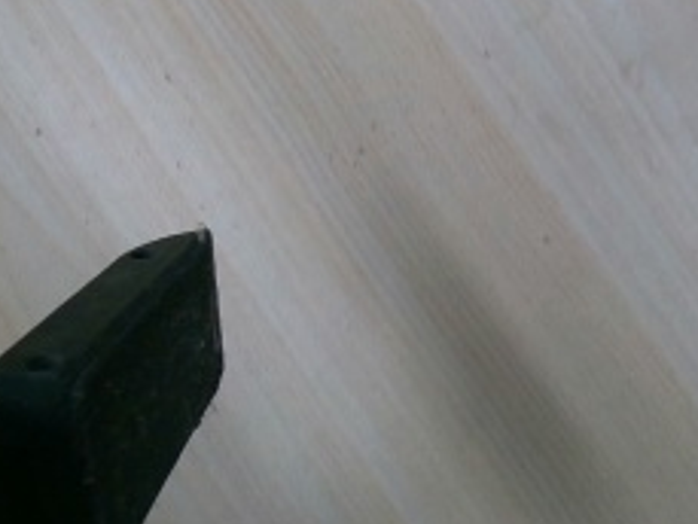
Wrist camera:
> what depth is the spot at pixel column 163, row 510 at
Report lengths in centimeters. Digits only.
18.6
> camera to the spot at pixel column 510, row 181 distance pls
Report lengths in centimeters. Digits only.
17.4
> From this vantage point, how far off is the spot at pixel column 635, row 181 in centimeters? Digits only.
17.0
> Not the pixel distance, the real one: how far is the spot at pixel column 278, row 278 from the spot at pixel column 89, row 470 in centimeters? Digits only.
11.5
